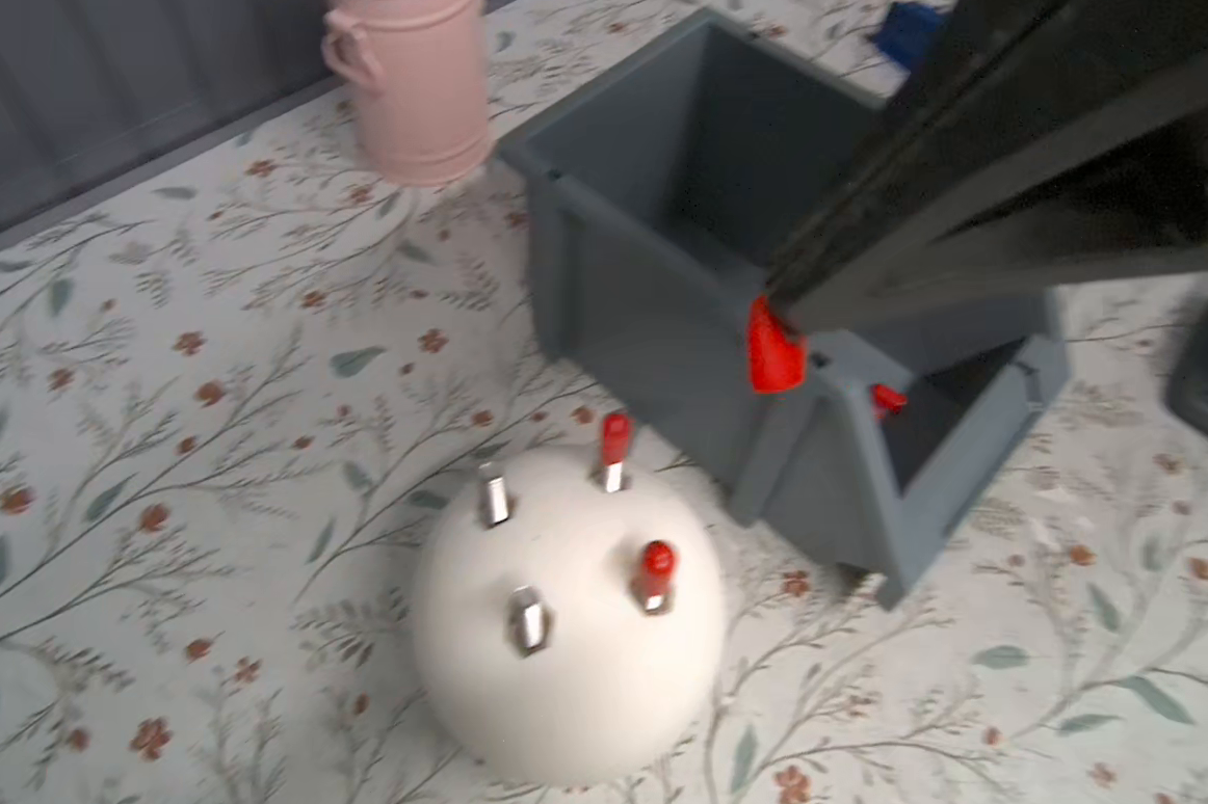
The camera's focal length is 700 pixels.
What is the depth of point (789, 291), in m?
0.112
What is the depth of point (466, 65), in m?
0.436
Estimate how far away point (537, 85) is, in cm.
53.7
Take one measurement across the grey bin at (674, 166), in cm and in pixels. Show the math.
True size ≈ 25.9 cm
Edge pixels: (563, 99), (995, 471)
Size in the image = sqrt((995 - 563)^2 + (471 - 99)^2) = 570 px
